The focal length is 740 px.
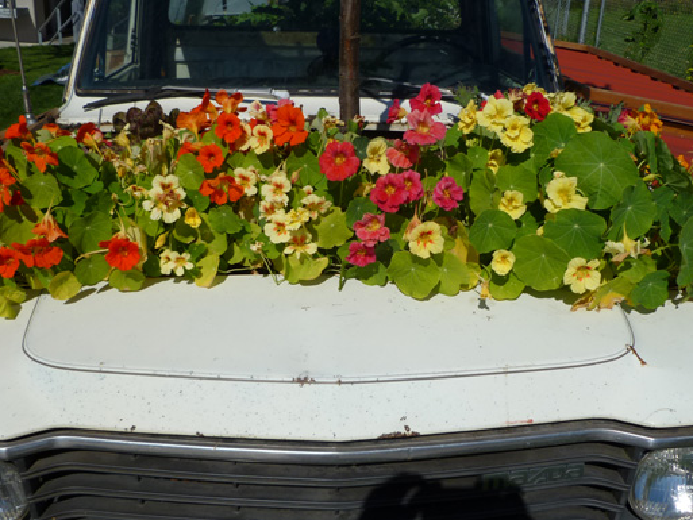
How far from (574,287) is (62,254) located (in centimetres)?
134

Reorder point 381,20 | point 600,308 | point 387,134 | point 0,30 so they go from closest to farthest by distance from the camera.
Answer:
point 600,308 < point 387,134 < point 381,20 < point 0,30

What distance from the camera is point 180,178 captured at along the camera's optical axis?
2078mm

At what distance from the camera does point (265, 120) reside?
2176mm

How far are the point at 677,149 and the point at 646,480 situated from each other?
6.78 ft

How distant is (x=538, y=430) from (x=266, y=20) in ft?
7.67

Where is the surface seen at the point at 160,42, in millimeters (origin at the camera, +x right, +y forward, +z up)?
(-821, 3273, 958)

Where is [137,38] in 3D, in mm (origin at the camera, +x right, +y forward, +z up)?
(-913, 3245, 967)

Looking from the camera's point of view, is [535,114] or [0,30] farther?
[0,30]

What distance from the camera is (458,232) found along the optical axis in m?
2.09

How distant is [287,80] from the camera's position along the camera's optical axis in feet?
9.88

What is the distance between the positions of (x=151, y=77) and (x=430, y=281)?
182 centimetres

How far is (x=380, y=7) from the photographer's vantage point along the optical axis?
10.9ft

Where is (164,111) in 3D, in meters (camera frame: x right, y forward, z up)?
(-0.69, 2.80, 0.56)

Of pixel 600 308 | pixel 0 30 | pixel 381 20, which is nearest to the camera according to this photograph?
pixel 600 308

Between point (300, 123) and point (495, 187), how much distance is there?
0.58 meters

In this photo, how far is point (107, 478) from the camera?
1.67 m

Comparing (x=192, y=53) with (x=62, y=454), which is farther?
(x=192, y=53)

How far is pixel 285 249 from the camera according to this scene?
1.99m

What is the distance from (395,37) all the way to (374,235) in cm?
158

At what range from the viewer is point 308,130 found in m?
2.24

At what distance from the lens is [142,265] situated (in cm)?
205
